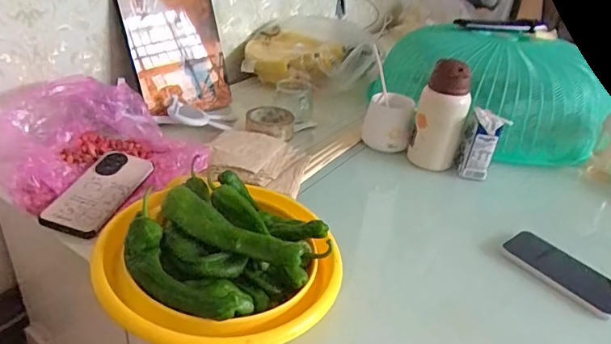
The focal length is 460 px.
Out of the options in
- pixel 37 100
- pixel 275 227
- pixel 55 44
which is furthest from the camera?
pixel 55 44

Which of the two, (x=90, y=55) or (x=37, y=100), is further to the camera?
(x=90, y=55)

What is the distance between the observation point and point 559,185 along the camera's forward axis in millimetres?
852

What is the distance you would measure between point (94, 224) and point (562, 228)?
0.799 metres

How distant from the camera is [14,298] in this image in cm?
81.2

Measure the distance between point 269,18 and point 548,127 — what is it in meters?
0.668

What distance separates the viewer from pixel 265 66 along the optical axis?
1.020 meters

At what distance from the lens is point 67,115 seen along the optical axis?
28.09 inches

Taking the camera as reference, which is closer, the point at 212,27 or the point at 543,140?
the point at 543,140

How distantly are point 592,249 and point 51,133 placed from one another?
3.083 ft

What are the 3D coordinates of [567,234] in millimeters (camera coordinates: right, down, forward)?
(491, 117, 870)

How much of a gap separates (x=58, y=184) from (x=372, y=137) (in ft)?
1.642

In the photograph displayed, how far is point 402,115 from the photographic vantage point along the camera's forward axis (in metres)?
0.808

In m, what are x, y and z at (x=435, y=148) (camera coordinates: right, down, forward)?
(0.219, -0.039, 0.784)

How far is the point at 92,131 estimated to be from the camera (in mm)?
752

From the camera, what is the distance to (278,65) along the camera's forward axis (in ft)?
3.372

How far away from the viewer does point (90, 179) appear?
0.641 metres

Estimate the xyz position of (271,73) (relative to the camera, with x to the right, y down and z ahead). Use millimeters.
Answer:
(-77, -219, 1036)

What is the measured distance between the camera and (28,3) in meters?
0.677

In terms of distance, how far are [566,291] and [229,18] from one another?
0.818 metres

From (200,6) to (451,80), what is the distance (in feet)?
1.694

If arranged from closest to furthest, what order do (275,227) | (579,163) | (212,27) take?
(275,227) → (579,163) → (212,27)

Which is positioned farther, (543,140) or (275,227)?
(543,140)
